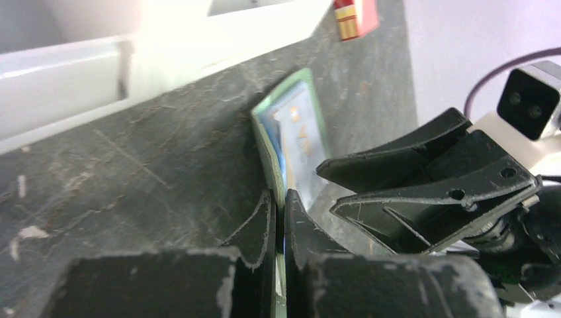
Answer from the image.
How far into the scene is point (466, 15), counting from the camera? I'd estimate 0.488 m.
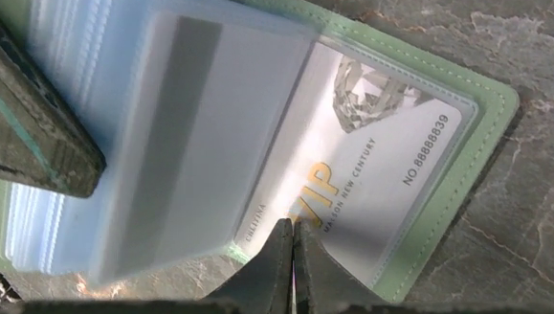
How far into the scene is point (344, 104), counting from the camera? I'd estimate 0.146 m.
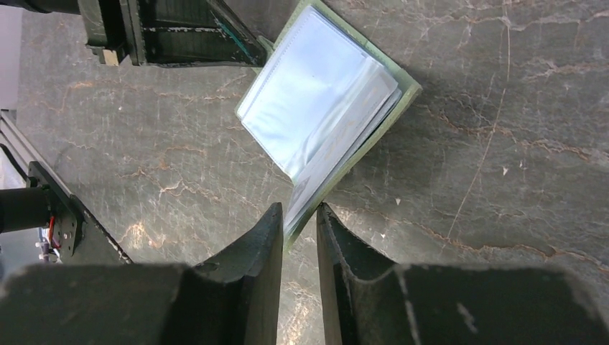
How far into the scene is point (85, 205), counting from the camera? I'd estimate 0.434 m.
